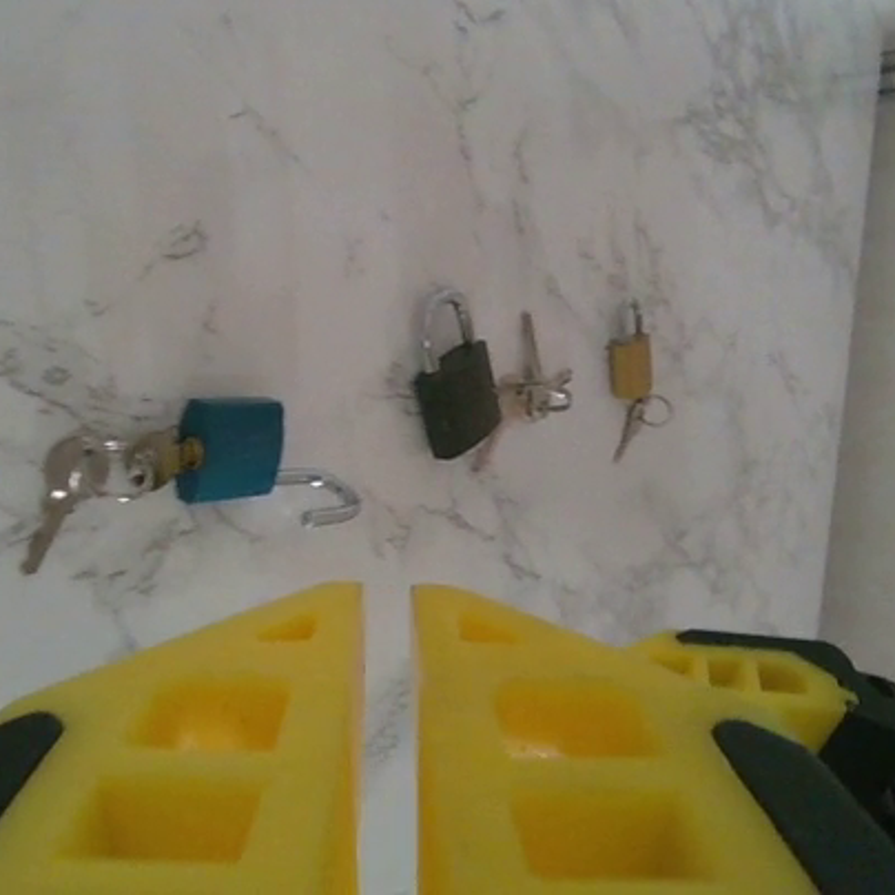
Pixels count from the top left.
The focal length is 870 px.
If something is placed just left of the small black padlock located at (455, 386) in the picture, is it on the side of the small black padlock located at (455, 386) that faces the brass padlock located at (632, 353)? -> no
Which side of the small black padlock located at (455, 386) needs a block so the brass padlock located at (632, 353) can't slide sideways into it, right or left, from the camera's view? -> right
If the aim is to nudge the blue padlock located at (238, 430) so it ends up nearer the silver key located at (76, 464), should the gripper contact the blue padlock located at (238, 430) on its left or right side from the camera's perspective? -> right
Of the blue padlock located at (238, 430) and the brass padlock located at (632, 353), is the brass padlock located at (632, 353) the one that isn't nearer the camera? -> yes
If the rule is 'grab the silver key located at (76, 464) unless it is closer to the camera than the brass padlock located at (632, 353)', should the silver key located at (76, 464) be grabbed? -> no
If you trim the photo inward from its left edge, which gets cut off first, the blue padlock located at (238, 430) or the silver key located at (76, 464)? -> the silver key
